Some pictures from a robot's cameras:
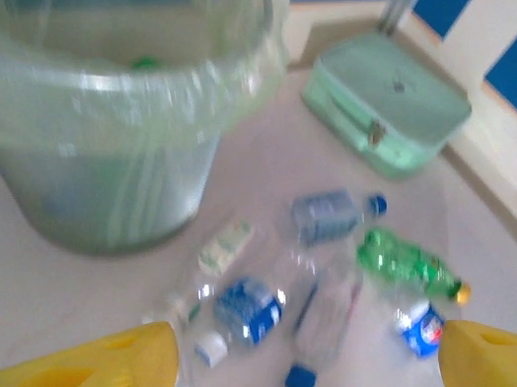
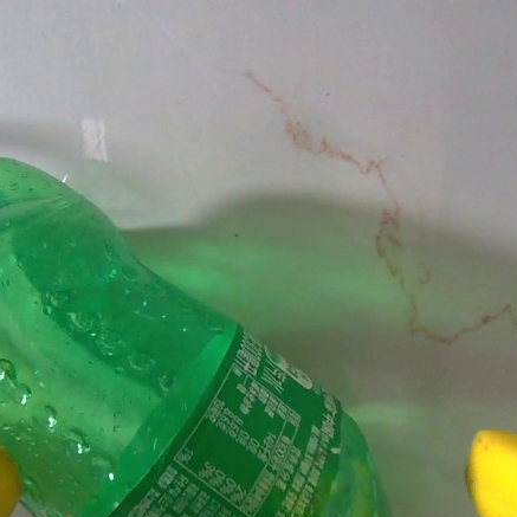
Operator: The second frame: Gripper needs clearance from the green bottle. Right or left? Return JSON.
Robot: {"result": "right"}
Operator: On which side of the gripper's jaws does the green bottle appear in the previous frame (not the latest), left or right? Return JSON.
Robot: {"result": "right"}
